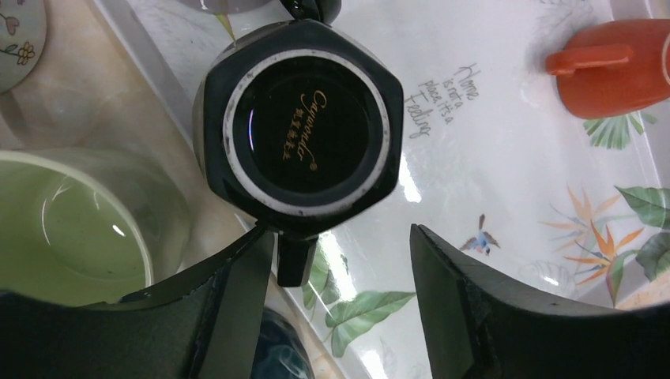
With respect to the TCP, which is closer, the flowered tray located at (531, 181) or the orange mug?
the flowered tray
